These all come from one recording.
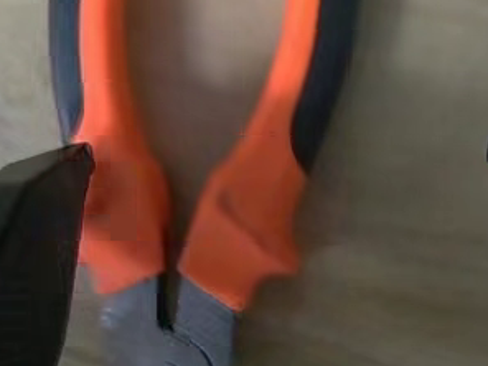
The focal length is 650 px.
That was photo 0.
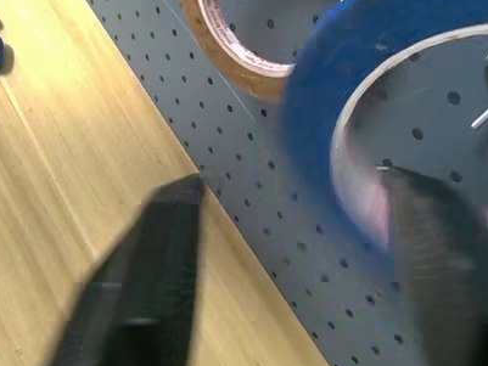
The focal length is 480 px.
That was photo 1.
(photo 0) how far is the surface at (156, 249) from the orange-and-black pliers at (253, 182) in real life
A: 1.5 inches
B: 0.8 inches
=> B
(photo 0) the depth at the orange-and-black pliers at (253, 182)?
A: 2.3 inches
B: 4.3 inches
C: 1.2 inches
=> B
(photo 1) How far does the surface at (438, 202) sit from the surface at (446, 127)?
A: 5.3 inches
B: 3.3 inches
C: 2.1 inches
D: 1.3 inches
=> A
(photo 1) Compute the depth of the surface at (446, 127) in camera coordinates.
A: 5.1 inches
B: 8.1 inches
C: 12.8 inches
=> B
